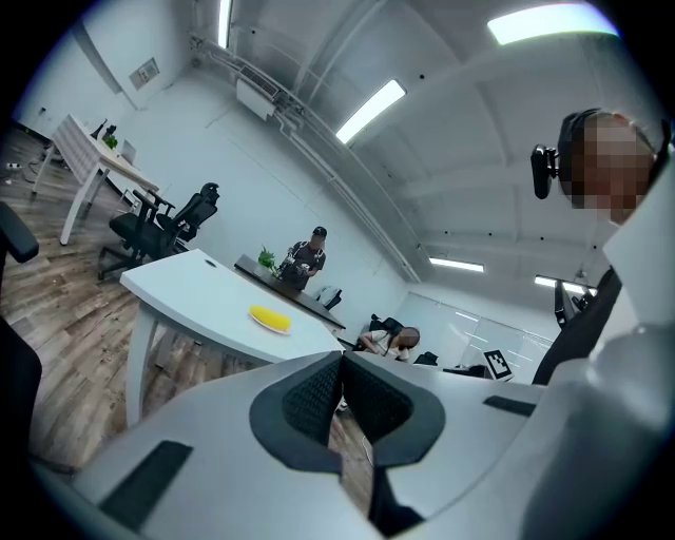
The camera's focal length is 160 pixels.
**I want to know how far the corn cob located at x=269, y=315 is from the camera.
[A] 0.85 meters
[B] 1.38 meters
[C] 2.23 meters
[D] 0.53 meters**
D

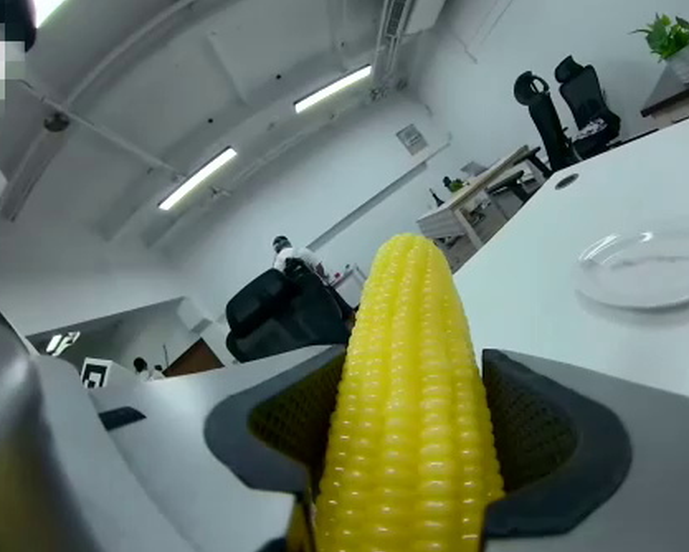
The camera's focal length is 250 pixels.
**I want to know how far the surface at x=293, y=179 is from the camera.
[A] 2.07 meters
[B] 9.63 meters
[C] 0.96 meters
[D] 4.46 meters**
D

